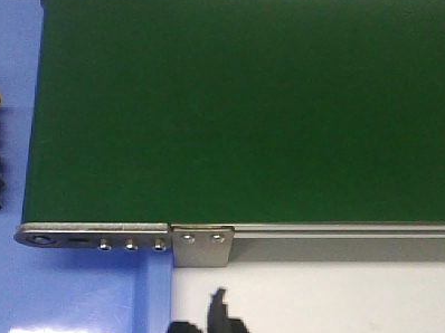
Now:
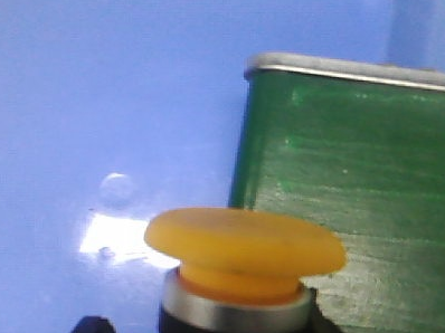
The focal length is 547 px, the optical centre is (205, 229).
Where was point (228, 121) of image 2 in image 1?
hidden
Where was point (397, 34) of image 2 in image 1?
hidden
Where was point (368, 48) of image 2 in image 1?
hidden
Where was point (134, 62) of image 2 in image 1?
out of view
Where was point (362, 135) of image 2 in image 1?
[105, 16]
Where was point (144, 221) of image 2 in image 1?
hidden
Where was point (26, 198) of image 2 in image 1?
out of view
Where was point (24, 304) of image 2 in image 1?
out of view
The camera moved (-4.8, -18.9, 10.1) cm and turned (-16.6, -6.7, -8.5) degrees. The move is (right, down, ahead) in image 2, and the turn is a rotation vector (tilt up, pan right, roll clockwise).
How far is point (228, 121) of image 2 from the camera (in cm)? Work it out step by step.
Same point in image 1: hidden, so can't triangulate
Estimated depth ≈ 24.8 cm
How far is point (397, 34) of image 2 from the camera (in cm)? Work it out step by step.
Same point in image 1: hidden, so can't triangulate
Estimated depth ≈ 24.1 cm
